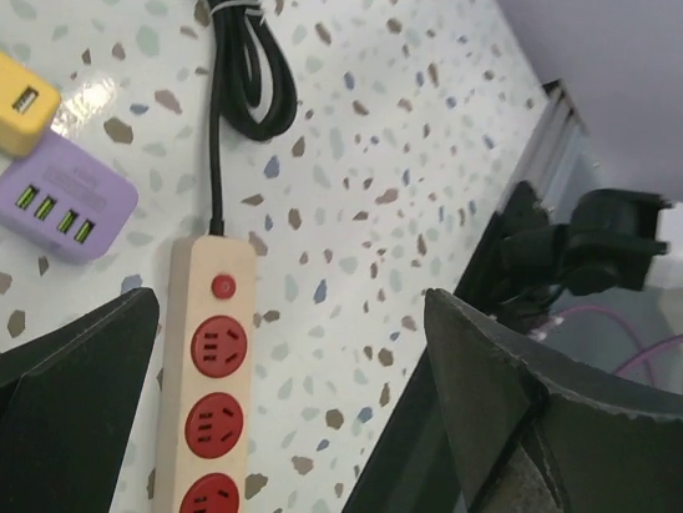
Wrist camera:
On the image's horizontal axis, does the purple power strip near (85, 189) fall left or right of the red button?
left

In the frame, is the purple power strip near (85, 189) to the right or to the left of the cream power strip near (201, 466)?
left

Regarding the picture, is the purple power strip near (85, 189) down or up from the red button?
up

Take the cream power strip near (201, 466) as the reference point: in the frame, is the red button up or down from it?
up

Does a 2 inches forward stroke of the gripper leave the fingertips short of the red button?
yes

